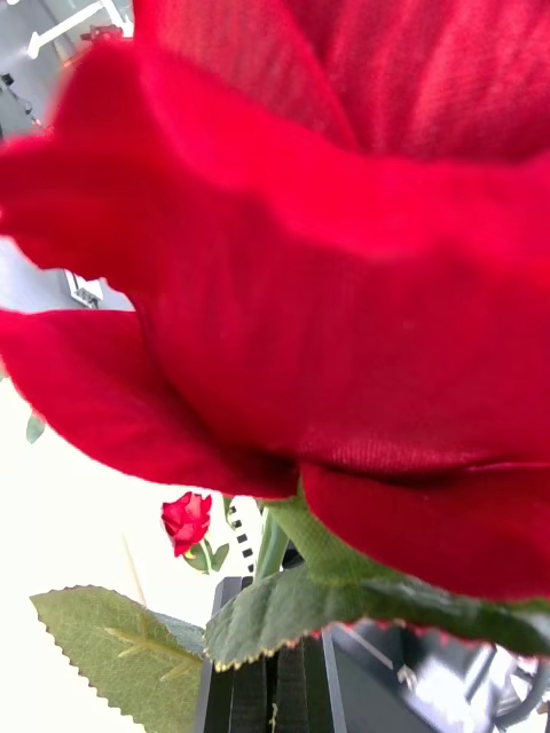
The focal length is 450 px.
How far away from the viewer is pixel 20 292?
6.571 ft

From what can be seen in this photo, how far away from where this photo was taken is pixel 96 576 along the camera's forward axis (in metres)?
0.489

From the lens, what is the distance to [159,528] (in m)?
0.645

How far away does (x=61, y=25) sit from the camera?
12.863 ft

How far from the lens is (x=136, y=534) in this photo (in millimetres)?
584

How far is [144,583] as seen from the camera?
554 millimetres

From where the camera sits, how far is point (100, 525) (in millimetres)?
535

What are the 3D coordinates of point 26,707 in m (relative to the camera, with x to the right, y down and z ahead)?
(-0.191, 0.266, 0.346)

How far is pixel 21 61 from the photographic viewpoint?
308.2 centimetres

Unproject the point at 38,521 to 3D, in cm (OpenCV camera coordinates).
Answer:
(-23.3, 15.4, 44.4)

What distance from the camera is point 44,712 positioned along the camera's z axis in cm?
35.7

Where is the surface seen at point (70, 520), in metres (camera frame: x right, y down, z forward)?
(-0.222, 0.169, 0.490)
